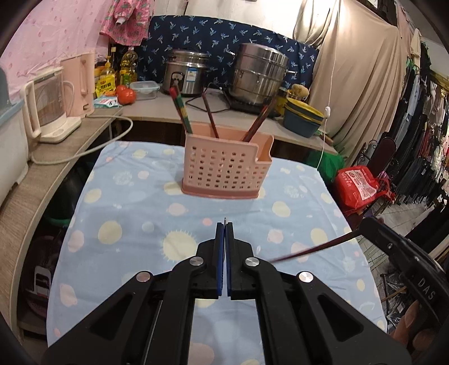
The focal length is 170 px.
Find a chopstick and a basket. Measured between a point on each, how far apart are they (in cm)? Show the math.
Chopstick: at (212, 123), depth ≈ 33.9 cm
Basket: at (226, 168), depth ≈ 34.4 cm
Difference across the image ≈ 9.6 cm
Depth difference = 34.4 − 33.9 = 0.5 cm
Distance = √(difference across the image² + depth difference²) = √(9.6² + 0.5²) = 9.6 cm
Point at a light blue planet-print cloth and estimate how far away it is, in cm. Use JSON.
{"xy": [133, 222], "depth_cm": 29.4}
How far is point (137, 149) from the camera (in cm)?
45.4
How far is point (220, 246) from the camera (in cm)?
9.2
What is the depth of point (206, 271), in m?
0.07
